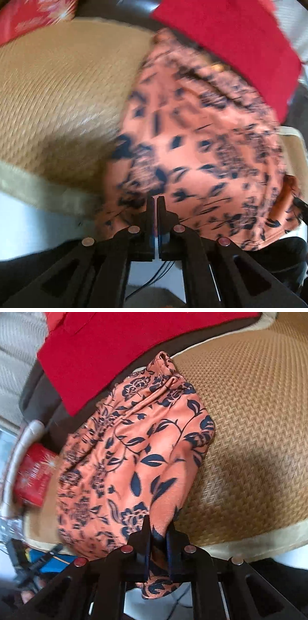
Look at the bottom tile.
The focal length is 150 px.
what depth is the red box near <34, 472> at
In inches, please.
26 in
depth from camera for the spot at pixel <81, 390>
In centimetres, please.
59 cm
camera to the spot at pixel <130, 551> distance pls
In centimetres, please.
7 cm
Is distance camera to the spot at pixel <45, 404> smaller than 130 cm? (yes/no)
Yes
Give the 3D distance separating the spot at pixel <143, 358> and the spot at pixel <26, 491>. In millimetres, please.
856 mm
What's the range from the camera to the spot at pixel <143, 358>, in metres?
0.46 m
